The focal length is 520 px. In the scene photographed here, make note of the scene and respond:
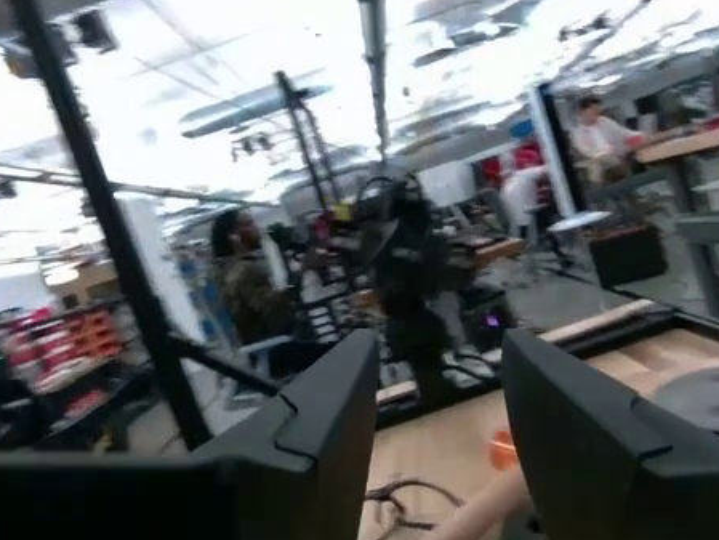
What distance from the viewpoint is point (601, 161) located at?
4.51 meters

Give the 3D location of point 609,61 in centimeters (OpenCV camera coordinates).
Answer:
(250.7, -208.9, 499.9)

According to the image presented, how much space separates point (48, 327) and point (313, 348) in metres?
2.74

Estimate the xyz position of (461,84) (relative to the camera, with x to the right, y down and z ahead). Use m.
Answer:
(1.076, -1.942, 5.327)

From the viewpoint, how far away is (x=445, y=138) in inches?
212.30

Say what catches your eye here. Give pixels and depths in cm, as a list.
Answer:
- table (620,361): 69.3 cm

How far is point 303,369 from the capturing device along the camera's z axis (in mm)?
2586

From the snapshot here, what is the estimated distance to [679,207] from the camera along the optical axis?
198.6cm

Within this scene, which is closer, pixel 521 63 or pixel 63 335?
pixel 63 335

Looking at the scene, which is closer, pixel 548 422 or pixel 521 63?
pixel 548 422

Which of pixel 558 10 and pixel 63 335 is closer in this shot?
pixel 63 335

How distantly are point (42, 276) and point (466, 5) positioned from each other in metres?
4.68

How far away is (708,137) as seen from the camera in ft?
5.21

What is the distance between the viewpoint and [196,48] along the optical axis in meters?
4.30

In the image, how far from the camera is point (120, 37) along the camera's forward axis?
385.0 centimetres

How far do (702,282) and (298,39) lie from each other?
3.84m

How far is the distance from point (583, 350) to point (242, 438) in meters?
0.78

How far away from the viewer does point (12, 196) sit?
177.50 inches
